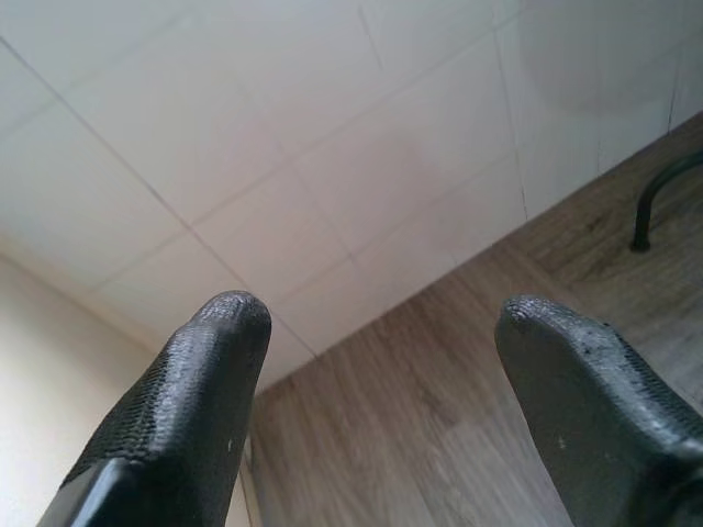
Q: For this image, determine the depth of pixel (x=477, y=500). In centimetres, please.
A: 72.5 cm
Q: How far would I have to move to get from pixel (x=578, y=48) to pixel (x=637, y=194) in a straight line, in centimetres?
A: 34.8 cm
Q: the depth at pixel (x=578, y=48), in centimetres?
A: 80.8 cm
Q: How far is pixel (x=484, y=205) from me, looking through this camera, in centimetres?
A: 94.4 cm
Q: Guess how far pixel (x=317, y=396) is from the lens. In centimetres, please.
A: 96.2 cm
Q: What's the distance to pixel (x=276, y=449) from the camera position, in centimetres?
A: 92.7 cm
